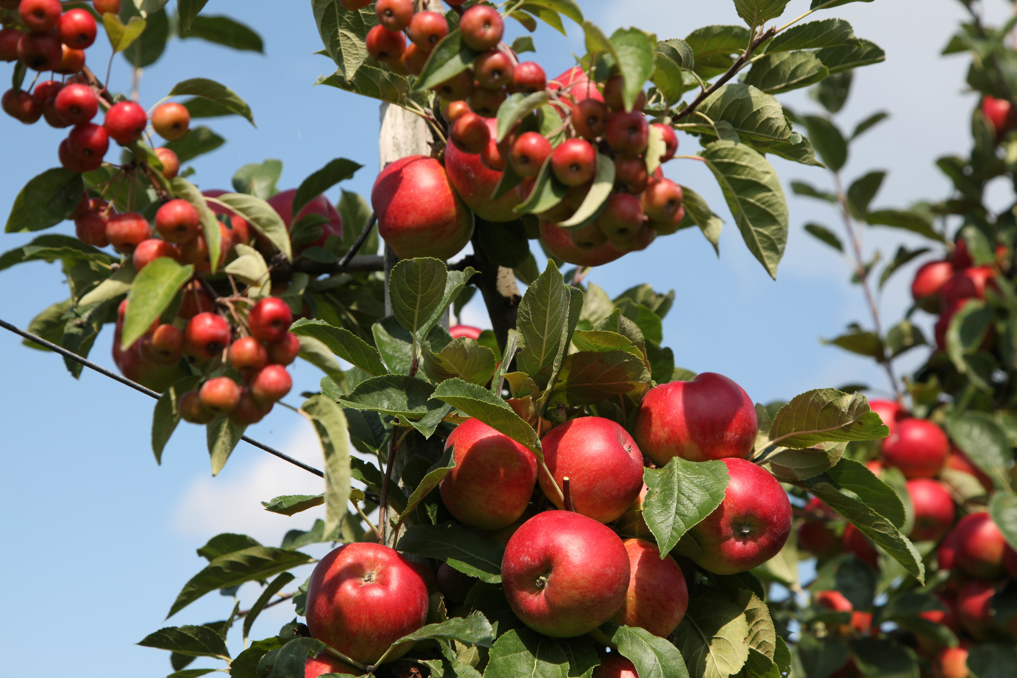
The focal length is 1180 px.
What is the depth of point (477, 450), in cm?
75.2
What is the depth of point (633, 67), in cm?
62.7
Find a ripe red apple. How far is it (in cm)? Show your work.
Position in the image: (365, 601)
Edge pixels: (307, 594), (426, 608)
Apparent span = √((426 − 307)² + (608 − 594)²) = 120 px
Actual span ≈ 7.4 cm
Distance from the camera = focal length × actual span ÷ apparent span = 1180 × 7.4 ÷ 120 = 72.8 cm
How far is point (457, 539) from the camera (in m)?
0.762
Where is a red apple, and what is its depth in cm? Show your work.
Position in the image: (564, 573)
Edge pixels: (501, 560), (627, 588)
Apparent span = √((627 − 501)² + (588 − 560)²) = 129 px
Actual span ≈ 7.9 cm
Distance from the camera = focal length × actual span ÷ apparent span = 1180 × 7.9 ÷ 129 = 72.3 cm
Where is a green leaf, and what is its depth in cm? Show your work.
Position in the image: (333, 456)
Edge pixels: (323, 395), (338, 527)
Apparent span = √((338 − 323)² + (527 − 395)²) = 133 px
Actual span ≈ 7.4 cm
Distance from the camera = focal length × actual span ÷ apparent span = 1180 × 7.4 ÷ 133 = 65.7 cm
